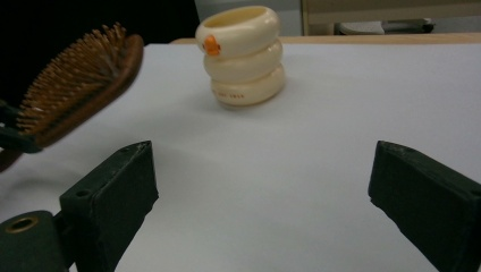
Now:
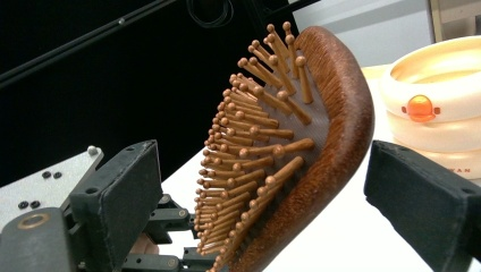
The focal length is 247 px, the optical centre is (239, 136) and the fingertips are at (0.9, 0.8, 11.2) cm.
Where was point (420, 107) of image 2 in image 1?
[210, 44]
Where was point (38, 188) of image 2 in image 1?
out of view
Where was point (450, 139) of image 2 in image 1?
[230, 72]
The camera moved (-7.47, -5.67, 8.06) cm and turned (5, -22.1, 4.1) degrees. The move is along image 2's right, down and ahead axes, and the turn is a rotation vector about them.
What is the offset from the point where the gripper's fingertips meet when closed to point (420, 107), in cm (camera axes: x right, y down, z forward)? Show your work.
Same point in image 1: (210, 44)
Lens distortion: small
With the camera's turn undone = (210, 44) rotated by (-5, 22.1, -4.1) degrees = (301, 65)
Parallax in x = 301 - 420 = -119 px
Pixels from centre = 301 - 239 = 62 px
Depth = (focal length * move right - pixels from centre * move ahead) / parallax = (247 * (-7.47) - 62 * 8.06) / (-119) = (-1845.09 - 499.72) / (-119) = -2344.81 / (-119) = 19.7 cm
Right of the camera ≈ 14.6 cm
Down from the camera ≈ -2.4 cm
From the fingertips = (right, down, depth) - fingertips = (14.6, -2.4, 19.7) - (0.9, 0.8, 11.2) = (13.7, -3.2, 8.5) cm
Between the fingers? no
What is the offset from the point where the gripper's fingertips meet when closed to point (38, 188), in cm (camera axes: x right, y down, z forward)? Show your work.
Same point in image 1: out of view, so can't triangulate
Estimated depth ≈ 15.5 cm
Right of the camera ≈ -12.8 cm
Down from the camera ≈ 3.3 cm
From the fingertips = (right, down, depth) - fingertips = (-12.8, 3.3, 15.5) - (0.9, 0.8, 11.2) = (-13.7, 2.5, 4.3) cm
Between the fingers? no
